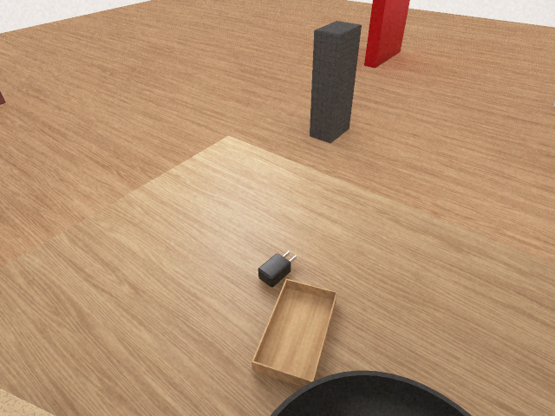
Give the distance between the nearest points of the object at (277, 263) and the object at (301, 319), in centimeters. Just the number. 1.2
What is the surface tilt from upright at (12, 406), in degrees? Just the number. 60
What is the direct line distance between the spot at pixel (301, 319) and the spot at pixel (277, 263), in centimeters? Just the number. 8.2
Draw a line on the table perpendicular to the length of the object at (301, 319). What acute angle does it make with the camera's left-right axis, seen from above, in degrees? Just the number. 20
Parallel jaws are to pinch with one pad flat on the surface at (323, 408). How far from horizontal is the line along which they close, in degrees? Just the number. 36
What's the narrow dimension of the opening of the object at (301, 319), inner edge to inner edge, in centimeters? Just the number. 6.6
